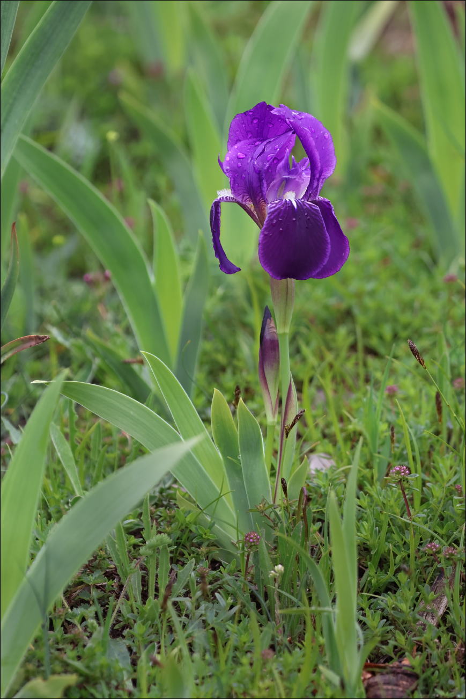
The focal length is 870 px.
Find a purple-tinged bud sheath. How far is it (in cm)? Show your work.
Location: (270, 366)
Edges: (267, 306), (271, 423)
Span in the image = √((271 - 267)² + (423 - 306)²) = 117 px
Actual span ≈ 5.4 cm
Distance from the camera = focal length × actual span / span in the image = 870 × 5.4 / 117 = 40.2 cm
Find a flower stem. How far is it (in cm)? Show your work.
Location: (284, 365)
Edges: (282, 412), (283, 333)
Span in the image = √((283 - 282)² + (412 - 333)²) = 79 px
Actual span ≈ 3.6 cm
Distance from the camera = focal length × actual span / span in the image = 870 × 3.6 / 79 = 39.6 cm
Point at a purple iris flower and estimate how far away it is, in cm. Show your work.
Location: (283, 193)
Edges: (260, 102), (304, 278)
Span in the image = √((304 - 260)² + (278 - 102)²) = 181 px
Actual span ≈ 7.8 cm
Distance from the camera = focal length × actual span / span in the image = 870 × 7.8 / 181 = 37.5 cm
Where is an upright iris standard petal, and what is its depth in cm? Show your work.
Location: (312, 147)
Edges: (300, 111), (321, 188)
Span in the image = √((321 - 300)² + (188 - 111)²) = 80 px
Actual span ≈ 3.4 cm
Distance from the camera = focal length × actual span / span in the image = 870 × 3.4 / 80 = 37.0 cm
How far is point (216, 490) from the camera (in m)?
0.417
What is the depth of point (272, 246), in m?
0.357
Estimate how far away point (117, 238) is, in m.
0.506
